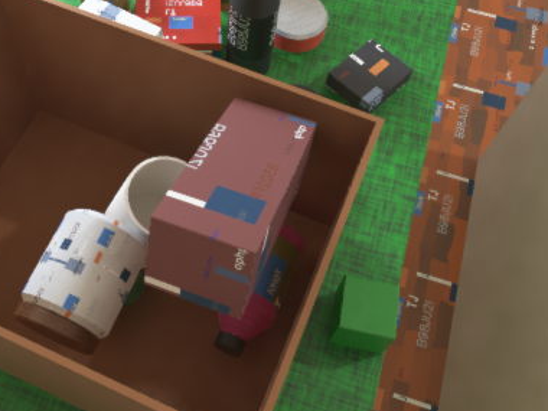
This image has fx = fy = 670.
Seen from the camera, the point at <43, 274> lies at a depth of 532 mm.
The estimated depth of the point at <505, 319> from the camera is 1156 mm.
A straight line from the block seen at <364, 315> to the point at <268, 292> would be 97 mm long.
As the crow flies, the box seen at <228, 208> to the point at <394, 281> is 331 mm.
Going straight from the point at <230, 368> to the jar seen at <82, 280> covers 225 mm.
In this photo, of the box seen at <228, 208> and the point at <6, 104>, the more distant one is the point at <6, 104>.
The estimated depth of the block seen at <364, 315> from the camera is 680 mm.
